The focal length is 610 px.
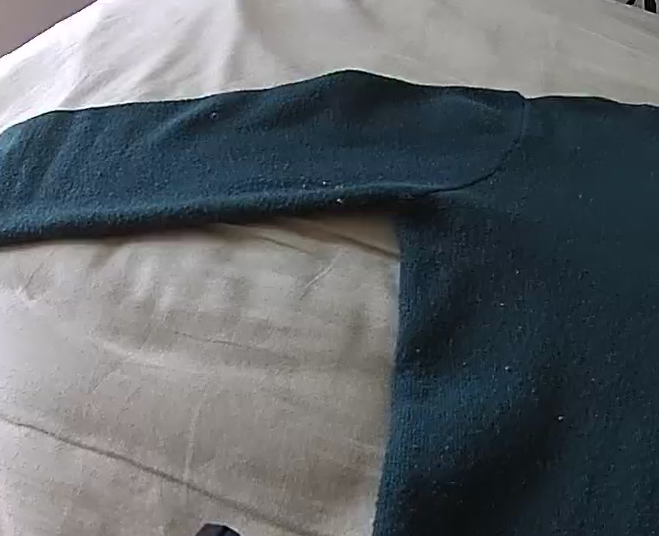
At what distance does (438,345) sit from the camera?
25.2 centimetres

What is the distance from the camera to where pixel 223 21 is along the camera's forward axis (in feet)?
1.729

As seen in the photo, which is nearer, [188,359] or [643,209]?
[188,359]

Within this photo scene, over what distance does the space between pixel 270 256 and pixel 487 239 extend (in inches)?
4.36

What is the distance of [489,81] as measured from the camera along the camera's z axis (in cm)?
44.8

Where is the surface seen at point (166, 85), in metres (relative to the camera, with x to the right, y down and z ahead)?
(-0.124, -0.132, 0.423)

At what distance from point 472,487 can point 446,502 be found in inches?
0.46

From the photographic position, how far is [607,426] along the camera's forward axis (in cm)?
22.4

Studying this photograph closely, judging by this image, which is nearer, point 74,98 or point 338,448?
point 338,448

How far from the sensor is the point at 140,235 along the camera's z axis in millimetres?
298

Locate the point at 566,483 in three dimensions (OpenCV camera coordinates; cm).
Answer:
(8.6, 8.0, 20.3)

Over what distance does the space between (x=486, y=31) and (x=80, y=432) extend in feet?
1.629

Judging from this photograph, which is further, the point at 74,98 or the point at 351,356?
the point at 74,98

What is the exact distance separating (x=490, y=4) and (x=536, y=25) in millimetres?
70

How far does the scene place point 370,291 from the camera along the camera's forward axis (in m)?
0.269

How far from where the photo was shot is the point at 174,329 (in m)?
0.252

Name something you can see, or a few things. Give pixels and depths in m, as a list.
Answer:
- beige bed sheet (33,415): 0.219 m

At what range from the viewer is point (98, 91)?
42.4 cm
